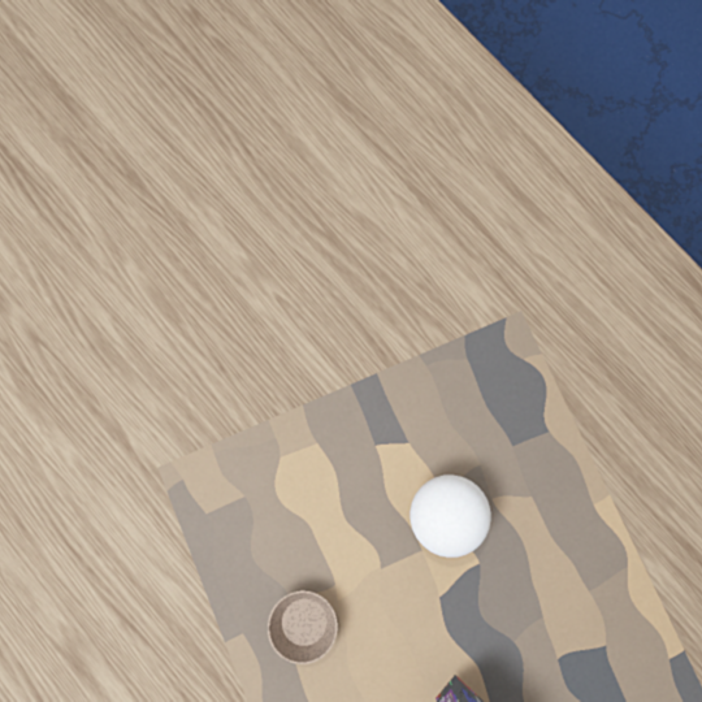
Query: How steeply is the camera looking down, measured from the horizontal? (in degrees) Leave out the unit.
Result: 80
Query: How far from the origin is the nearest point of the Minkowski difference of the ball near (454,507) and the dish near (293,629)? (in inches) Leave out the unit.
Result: 3.6
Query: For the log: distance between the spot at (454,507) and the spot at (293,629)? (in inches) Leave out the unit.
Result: 7.1
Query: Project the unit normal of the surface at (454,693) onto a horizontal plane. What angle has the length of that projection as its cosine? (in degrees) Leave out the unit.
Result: 0
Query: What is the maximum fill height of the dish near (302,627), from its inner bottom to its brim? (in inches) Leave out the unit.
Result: 0.8
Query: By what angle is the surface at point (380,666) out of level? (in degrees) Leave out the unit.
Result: 0
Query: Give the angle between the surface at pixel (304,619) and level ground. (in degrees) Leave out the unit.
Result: 0
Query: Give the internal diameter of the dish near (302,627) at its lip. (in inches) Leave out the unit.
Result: 2.2
